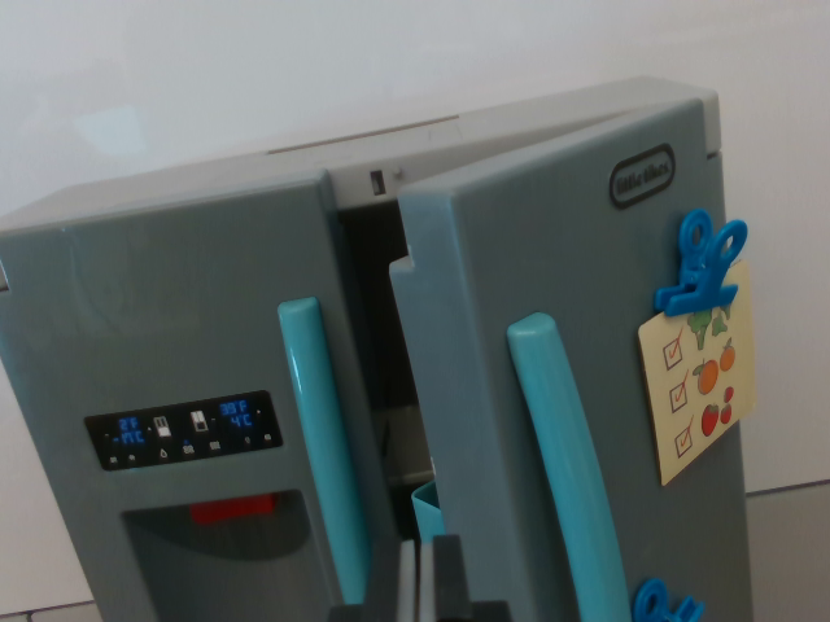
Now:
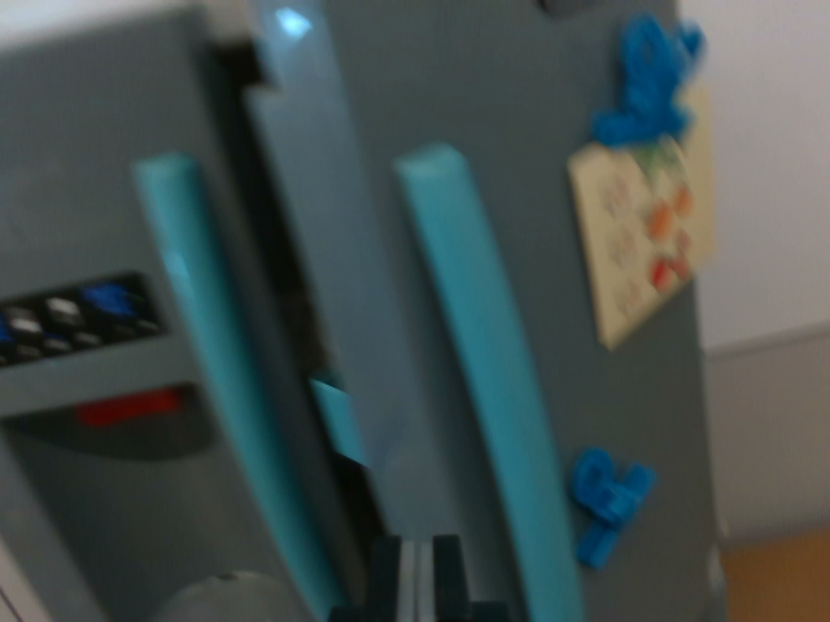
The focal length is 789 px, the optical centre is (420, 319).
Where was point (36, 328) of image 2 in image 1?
[173, 435]
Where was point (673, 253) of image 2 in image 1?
[720, 404]
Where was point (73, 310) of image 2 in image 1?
[208, 421]
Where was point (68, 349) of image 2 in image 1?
[195, 454]
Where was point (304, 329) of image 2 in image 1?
[394, 450]
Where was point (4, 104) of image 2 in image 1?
[178, 253]
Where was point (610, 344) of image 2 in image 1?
[665, 481]
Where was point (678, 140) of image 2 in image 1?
[726, 311]
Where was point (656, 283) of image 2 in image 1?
[706, 430]
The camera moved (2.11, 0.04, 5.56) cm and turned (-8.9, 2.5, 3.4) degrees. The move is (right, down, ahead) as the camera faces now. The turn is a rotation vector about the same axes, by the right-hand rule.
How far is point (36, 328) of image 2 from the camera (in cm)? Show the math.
Match in image 1: (173, 435)
Lens distortion: small
Corrected for the turn = (173, 435) rotated by (8.9, -2.5, -3.4) degrees = (142, 328)
Parallax in x = 142 - 36 = 106 px
Pixels from centre = 142 - 420 = -278 px
Depth = (focal length · move right - pixels from centre · move ahead) / parallax = (789 · 2.11 - (-278) · 5.56) / 106 = (1664.79 - (-1545.68)) / 106 = 3210.47 / 106 = 30.3 cm
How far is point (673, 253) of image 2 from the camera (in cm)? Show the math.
Match in image 1: (720, 404)
Lens distortion: small
Corrected for the turn = (720, 404) rotated by (8.9, -2.5, -3.4) degrees = (681, 264)
Parallax in y = 264 - 253 = 11 px
Pixels from centre = 264 - 319 = -55 px
Depth = (focal length · move down - pixels from centre · move ahead) / parallax = (789 · 0.04 - (-55) · 5.56) / 11 = (31.56 - (-305.8)) / 11 = 337.36 / 11 = 30.7 cm
